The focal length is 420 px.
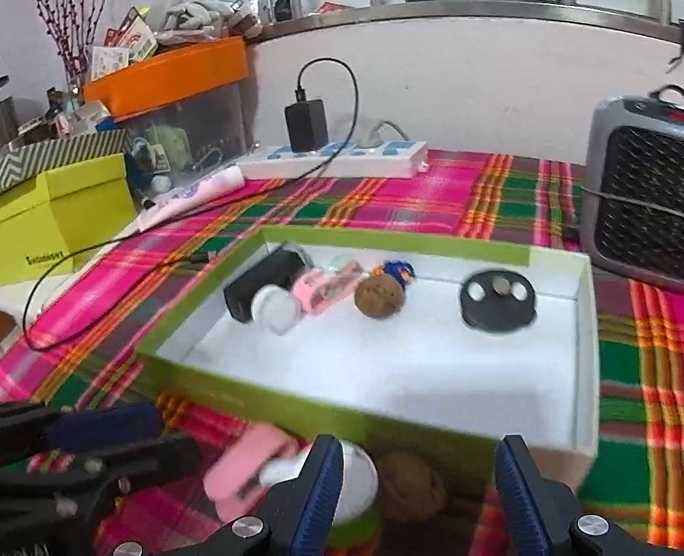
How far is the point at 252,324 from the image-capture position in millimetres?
277

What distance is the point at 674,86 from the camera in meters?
0.215

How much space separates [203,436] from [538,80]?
0.571 metres

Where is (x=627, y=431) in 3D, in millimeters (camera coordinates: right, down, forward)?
(136, 71, 156)

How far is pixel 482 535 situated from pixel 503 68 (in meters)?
0.570

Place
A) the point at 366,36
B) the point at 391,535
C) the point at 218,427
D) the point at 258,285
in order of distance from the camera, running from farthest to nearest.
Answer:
the point at 366,36
the point at 258,285
the point at 218,427
the point at 391,535

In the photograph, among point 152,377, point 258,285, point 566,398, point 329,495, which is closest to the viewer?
point 329,495

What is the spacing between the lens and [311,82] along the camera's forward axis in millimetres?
643

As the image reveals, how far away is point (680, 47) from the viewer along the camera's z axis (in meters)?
0.356

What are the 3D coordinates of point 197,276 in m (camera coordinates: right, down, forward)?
(-0.128, -0.004, 0.354)

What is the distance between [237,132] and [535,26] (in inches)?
19.66

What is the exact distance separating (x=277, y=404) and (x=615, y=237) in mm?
239

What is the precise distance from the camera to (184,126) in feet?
1.925

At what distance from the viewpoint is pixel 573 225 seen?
12.93 inches

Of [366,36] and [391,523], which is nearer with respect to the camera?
[391,523]

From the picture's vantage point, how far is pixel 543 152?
0.536 metres

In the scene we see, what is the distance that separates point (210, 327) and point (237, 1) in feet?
1.809

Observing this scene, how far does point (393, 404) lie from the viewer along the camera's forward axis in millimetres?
202

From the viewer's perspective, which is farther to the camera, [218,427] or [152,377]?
[152,377]

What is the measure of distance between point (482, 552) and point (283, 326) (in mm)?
176

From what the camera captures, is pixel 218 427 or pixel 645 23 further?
pixel 645 23

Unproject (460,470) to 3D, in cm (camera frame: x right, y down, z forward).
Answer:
(4.8, 8.1, 15.7)

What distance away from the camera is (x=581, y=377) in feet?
0.610
